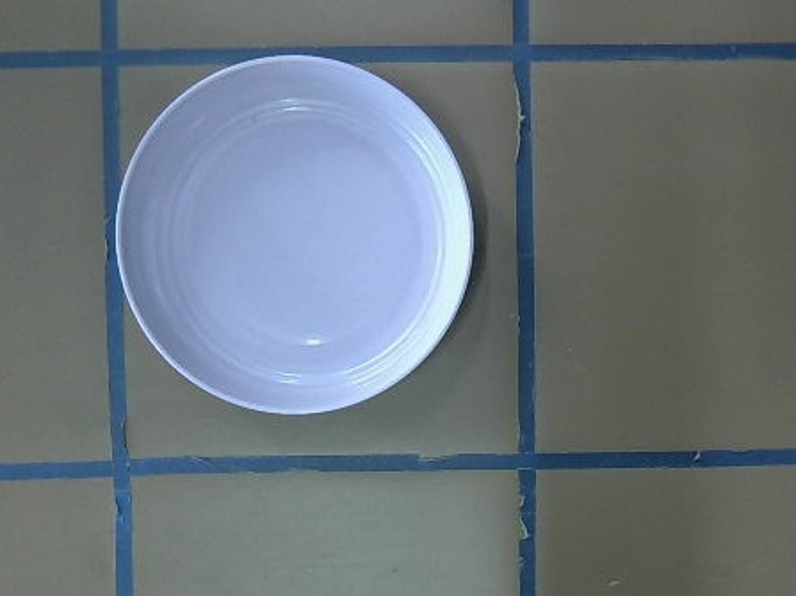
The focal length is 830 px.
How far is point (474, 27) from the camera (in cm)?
48.8
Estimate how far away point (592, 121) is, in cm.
49.0
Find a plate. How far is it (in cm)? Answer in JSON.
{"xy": [296, 212], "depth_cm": 48.9}
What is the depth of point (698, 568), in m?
0.499
